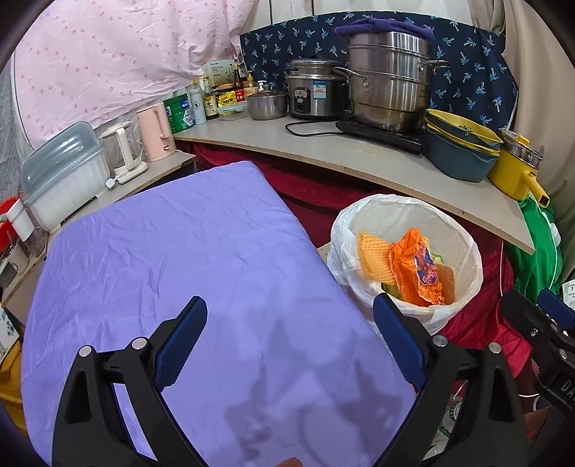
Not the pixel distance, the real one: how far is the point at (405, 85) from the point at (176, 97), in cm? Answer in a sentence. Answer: distance from the point at (405, 85) to the point at (176, 97) is roughly 94.6 cm
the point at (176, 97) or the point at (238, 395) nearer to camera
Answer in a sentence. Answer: Looking at the point at (176, 97) and the point at (238, 395), what sits nearer the lens is the point at (238, 395).
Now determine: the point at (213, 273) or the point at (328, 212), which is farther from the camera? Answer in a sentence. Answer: Ranking the point at (213, 273) and the point at (328, 212) by depth, the farther comes out as the point at (328, 212).
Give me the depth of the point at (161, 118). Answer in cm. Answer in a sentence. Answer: Relative to the camera, the point at (161, 118) sits at a depth of 68.7 cm.
